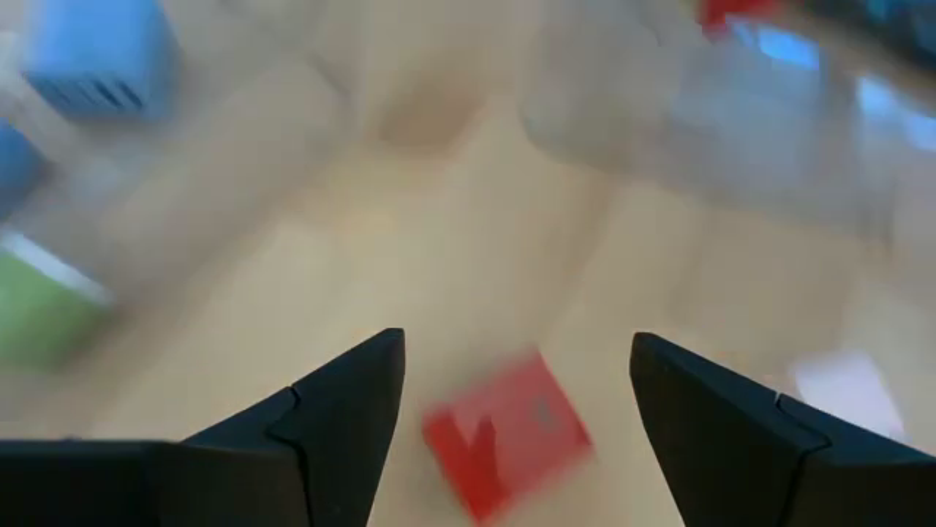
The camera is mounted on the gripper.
In the camera image, does the light blue block at pixel column 98, row 53 fail to be on the gripper's right?
yes
Suppose a tracker confused the two and placed the red block at pixel column 505, row 436 at the light blue block at pixel column 98, row 53's location. In the image, is its error toward the left or right?
left
